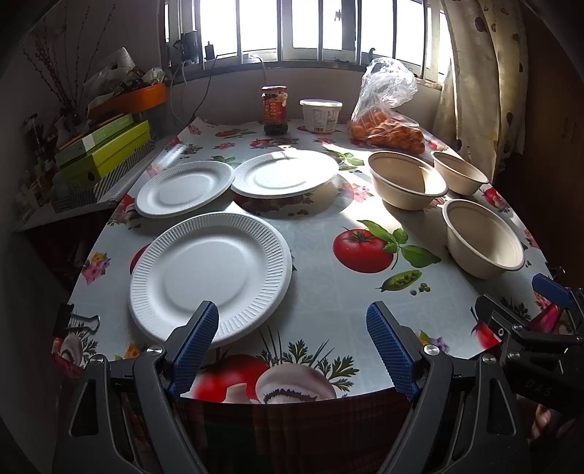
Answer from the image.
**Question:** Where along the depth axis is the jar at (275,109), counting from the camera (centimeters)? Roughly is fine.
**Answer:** 50 cm or so.

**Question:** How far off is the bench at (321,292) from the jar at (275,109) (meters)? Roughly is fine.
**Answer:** Best guess: 0.49 m.

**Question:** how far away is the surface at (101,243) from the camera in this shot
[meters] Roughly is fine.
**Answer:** Approximately 0.25 m.

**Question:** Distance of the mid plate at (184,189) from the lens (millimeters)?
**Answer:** Looks like 340 mm.

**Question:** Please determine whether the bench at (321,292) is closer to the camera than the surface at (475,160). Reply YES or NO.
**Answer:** YES

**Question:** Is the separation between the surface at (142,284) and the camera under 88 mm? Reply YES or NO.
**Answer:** NO

